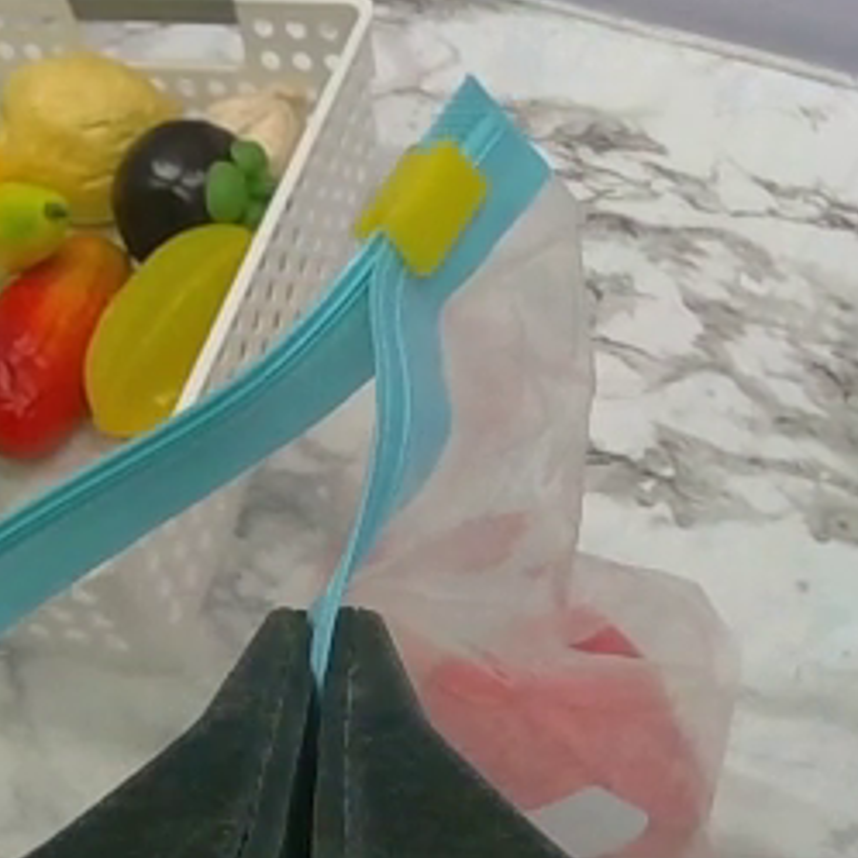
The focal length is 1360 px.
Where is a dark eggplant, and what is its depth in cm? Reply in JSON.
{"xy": [187, 174], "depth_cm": 53.5}
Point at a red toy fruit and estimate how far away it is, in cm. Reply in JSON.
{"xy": [18, 391], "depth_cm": 50.1}
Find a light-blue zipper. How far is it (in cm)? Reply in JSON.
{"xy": [370, 329], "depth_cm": 15.5}
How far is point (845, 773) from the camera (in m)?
0.41
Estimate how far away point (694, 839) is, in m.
0.40
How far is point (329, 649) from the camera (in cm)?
13.2
